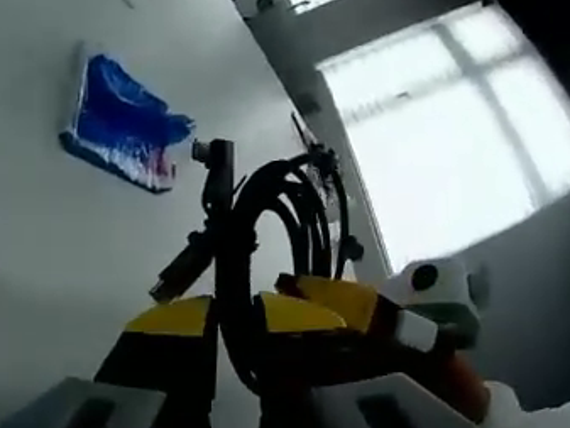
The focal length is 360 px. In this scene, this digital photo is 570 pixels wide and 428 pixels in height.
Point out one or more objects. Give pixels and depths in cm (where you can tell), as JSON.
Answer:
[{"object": "small blue pack", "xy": [127, 124], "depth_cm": 26.1}, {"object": "coiled black cable", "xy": [269, 227]}]

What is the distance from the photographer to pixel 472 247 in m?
2.076

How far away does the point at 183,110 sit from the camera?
40.7cm

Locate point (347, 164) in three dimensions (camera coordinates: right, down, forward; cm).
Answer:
(43.4, -32.7, 242.6)

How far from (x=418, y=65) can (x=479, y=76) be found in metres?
0.505

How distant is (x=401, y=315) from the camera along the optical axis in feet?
0.648

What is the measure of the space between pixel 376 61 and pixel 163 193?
2.681 m

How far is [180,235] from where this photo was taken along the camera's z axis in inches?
12.71

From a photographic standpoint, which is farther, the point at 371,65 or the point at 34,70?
the point at 371,65

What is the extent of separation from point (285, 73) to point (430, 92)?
3.870 ft

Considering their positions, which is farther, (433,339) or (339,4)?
(339,4)

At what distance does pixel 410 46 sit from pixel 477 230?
152.4 cm

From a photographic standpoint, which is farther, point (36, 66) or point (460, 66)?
point (460, 66)

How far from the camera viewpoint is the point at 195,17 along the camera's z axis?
1.842ft

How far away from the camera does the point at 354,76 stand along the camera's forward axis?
2605 millimetres

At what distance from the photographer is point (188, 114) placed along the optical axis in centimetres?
42.0

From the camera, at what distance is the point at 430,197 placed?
2235mm

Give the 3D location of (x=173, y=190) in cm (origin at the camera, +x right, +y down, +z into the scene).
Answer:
(-10.8, -2.1, 33.4)
